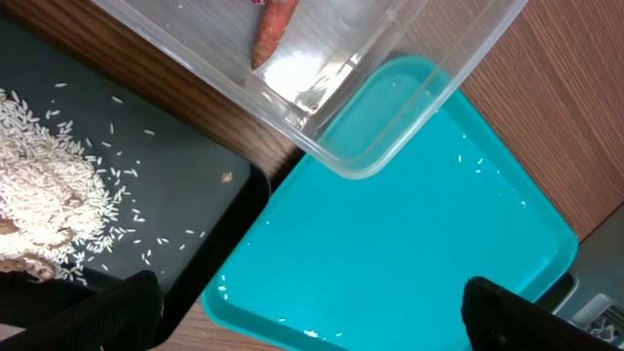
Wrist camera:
The side-to-side move that centers the gripper on the teal tray near (361, 253) is 5.1 cm right.
The teal tray near (361, 253) lies ahead of the gripper tips, along the gripper axis, by 19.1 cm.
The axial distance from the jaws to the black tray near (187, 200) is 14.9 cm.
The black tray near (187, 200) lies to the gripper's left.
